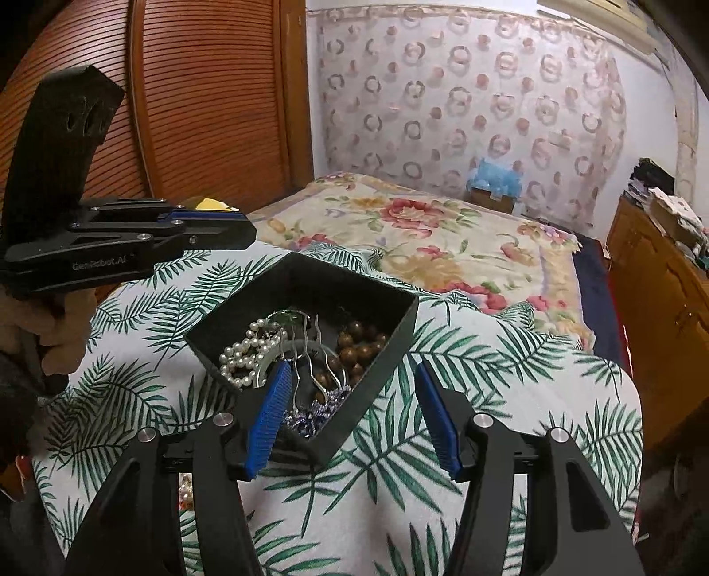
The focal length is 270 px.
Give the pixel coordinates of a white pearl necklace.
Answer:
(243, 354)

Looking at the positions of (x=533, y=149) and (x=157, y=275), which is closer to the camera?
(x=157, y=275)

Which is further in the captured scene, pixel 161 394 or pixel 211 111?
pixel 211 111

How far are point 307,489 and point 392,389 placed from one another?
0.097m

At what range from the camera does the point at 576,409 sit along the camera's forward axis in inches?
6.27

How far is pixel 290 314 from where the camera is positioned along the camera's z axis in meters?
0.247

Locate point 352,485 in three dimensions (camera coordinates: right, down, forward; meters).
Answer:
(0.000, 0.119, 0.145)

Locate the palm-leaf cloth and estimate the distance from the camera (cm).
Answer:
(487, 354), 21.3 cm

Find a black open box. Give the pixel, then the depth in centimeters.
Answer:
(393,342), 17.0 centimeters

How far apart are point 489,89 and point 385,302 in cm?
192.9

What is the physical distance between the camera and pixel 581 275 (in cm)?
75.5

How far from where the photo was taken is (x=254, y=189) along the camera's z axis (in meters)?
1.118

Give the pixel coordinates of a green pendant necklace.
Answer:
(290, 317)

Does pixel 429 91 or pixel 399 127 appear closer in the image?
pixel 429 91

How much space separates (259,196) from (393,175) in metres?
1.202

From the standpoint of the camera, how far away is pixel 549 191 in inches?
55.58

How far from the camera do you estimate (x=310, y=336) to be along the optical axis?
0.236 m

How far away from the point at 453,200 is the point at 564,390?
3.900 ft

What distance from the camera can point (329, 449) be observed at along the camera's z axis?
14.7cm

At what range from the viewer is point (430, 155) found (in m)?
1.736

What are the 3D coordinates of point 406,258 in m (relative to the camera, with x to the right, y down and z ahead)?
(0.160, -0.124, 0.814)
